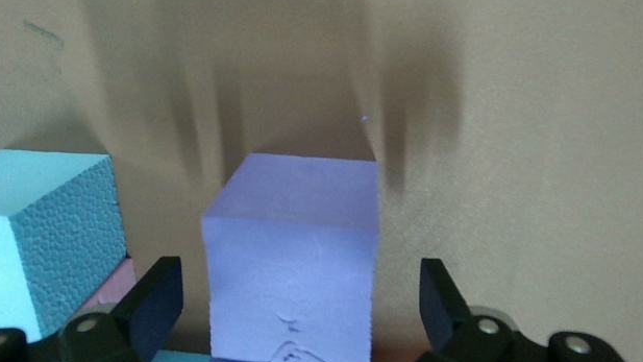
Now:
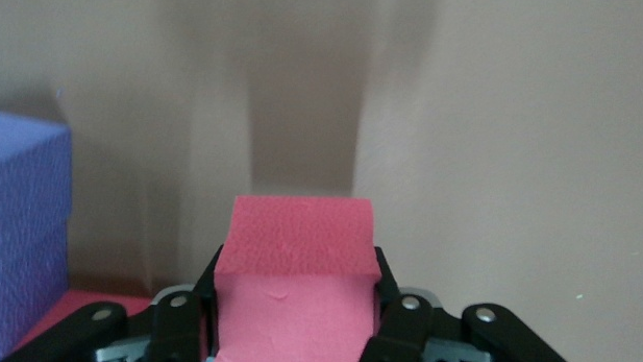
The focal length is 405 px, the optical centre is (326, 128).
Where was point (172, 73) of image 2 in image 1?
[529, 68]
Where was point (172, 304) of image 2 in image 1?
on the gripper
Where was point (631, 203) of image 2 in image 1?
out of view
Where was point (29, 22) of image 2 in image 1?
[332, 28]
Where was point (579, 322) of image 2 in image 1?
out of view
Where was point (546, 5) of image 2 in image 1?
out of view
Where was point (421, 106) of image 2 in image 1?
out of view
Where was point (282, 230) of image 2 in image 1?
out of view
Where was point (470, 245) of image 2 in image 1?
out of view
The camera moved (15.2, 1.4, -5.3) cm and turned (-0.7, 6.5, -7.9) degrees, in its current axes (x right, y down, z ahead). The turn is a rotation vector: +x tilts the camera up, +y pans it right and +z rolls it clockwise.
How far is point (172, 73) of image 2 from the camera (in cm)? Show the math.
Match in image 1: (529, 68)
Lens distortion: small
With the camera's turn undone = (529, 68) rotated by (0.7, -6.5, 7.9) degrees = (481, 90)
Shift in x = 481 - 172 = 309 px
Pixels from centre = 481 - 326 = 155 px
Depth = (focal length · move right - pixels from centre · move ahead) / shift = (405 · 15.2 - 155 · (-5.3)) / 309 = (6156 - (-821.5)) / 309 = 6977.5 / 309 = 22.6 cm
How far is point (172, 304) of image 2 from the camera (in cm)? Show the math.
Match in image 1: it moves with the camera, so can't triangulate
Depth by eye ≈ 11.4 cm
